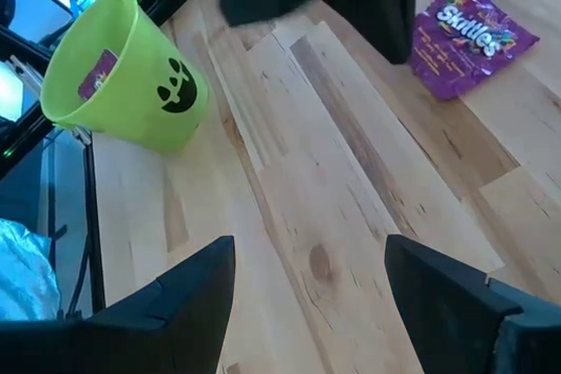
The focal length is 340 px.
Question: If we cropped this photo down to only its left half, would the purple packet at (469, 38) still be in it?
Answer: No.

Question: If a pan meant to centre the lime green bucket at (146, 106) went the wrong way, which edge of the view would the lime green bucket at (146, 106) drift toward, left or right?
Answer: Left.

